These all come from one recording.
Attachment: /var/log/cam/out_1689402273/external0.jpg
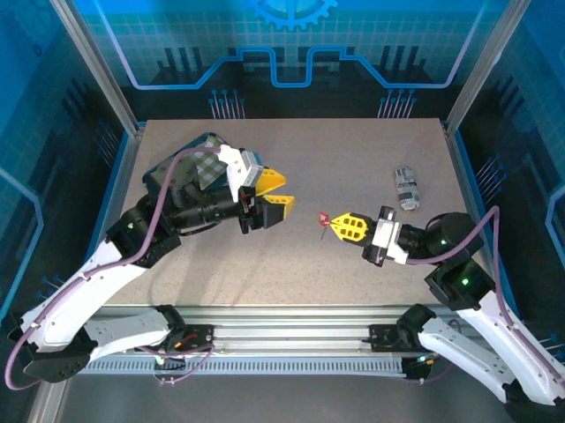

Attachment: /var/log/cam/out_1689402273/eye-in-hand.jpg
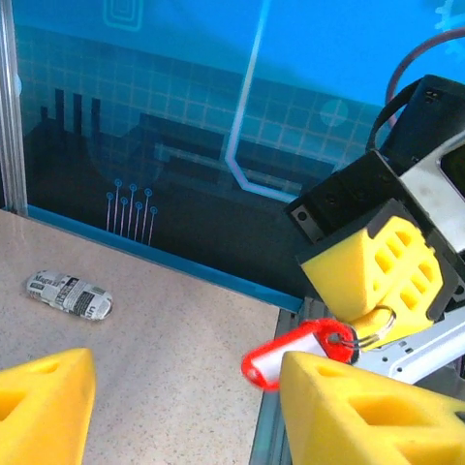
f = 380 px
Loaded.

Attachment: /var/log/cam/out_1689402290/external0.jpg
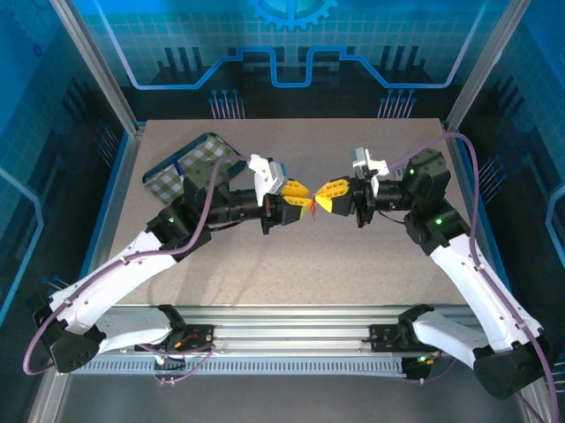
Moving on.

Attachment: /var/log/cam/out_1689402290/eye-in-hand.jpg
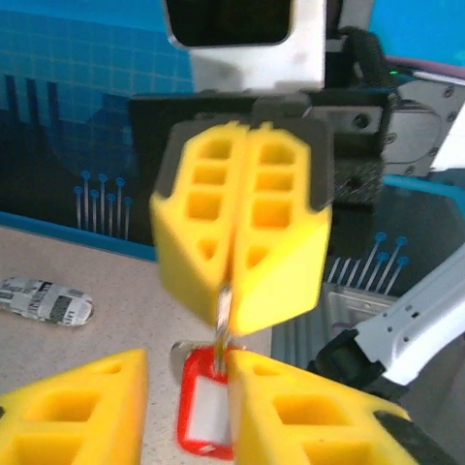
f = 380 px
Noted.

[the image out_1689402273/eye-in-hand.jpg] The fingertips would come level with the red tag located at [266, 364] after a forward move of 47 mm.
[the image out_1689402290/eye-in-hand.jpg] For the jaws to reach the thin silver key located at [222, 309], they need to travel 8 mm right, 15 mm up and 5 mm forward.
